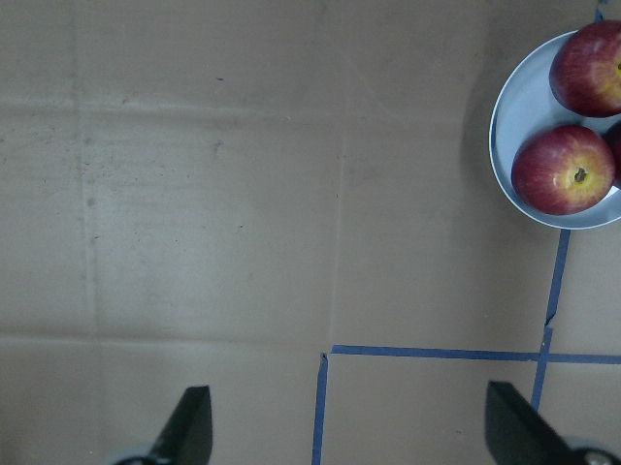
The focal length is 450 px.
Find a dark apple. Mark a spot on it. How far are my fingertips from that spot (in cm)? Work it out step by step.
Where the fingertips would meet: at (346, 397), depth ~ 16.0 cm
Dark apple: at (564, 167), depth ~ 37.5 cm
Ahead = object depth - fingertip depth = 37.5 - 16.0 = 21.5 cm
Right of the fingertips ~ 19.7 cm
Down from the fingertips ~ -11.2 cm
Distance = sqrt(ahead**2 + right**2 + down**2) = sqrt(21.5**2 + 19.7**2 + (-11.2)**2) = 31.2 cm
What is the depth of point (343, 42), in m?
0.415
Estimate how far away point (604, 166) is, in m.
0.372
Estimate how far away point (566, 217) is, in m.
0.438
